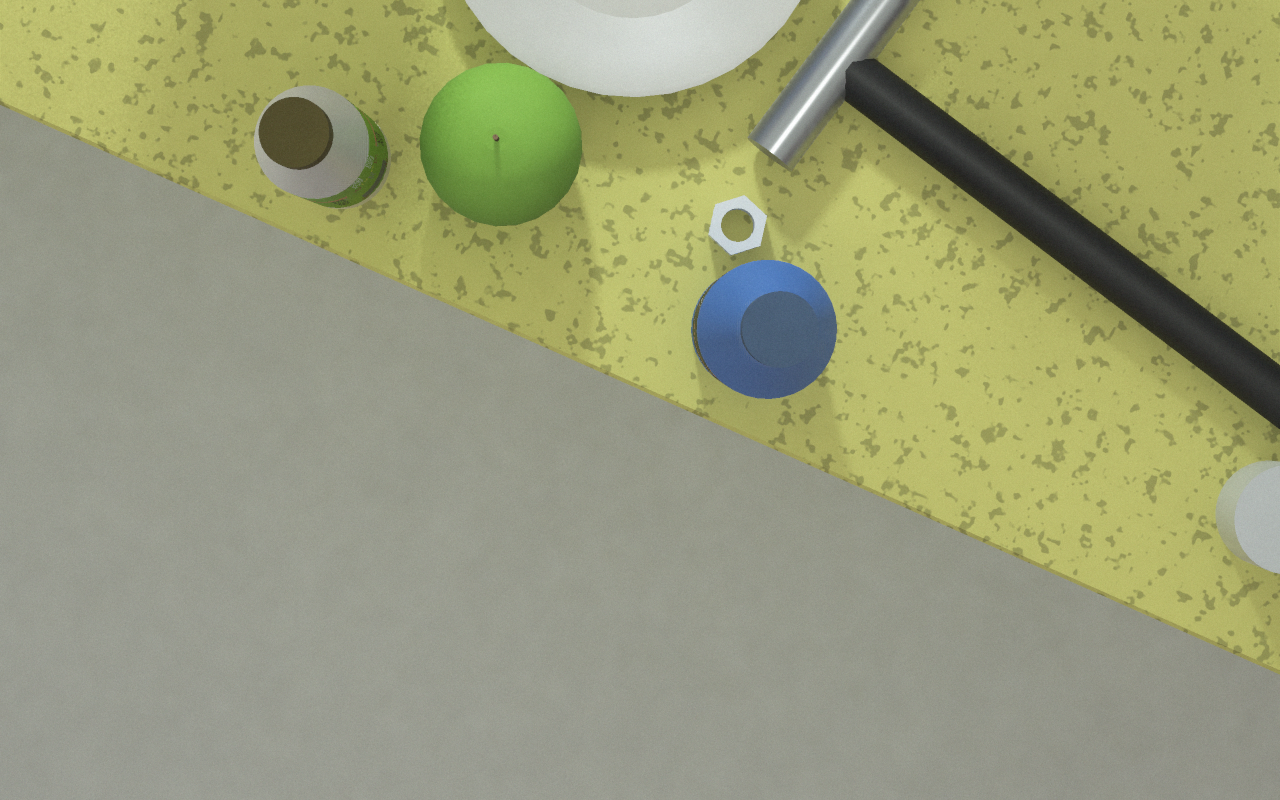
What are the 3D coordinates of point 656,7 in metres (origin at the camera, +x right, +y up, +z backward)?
(0.008, 0.191, -1.122)

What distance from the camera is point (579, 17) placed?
44.09 inches

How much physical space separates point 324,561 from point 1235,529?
857mm

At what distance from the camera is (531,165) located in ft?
3.485

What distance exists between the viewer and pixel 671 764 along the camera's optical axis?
1.776 metres

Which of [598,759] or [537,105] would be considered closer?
[537,105]

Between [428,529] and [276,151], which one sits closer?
[276,151]

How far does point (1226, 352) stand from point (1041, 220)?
10.9 centimetres

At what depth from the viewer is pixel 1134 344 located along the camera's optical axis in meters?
1.131

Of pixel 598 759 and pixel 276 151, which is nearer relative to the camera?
pixel 276 151

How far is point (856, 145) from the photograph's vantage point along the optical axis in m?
1.128

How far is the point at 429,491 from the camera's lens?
176.9 cm

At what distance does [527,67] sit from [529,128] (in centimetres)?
4.1

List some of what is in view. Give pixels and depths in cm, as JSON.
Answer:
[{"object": "bottle", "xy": [765, 329], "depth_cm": 90.0}]

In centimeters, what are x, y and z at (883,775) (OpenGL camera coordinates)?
(18.8, -28.9, -177.6)

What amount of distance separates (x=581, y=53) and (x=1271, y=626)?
440 millimetres

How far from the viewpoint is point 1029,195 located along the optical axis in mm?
1104

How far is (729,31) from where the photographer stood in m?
1.111
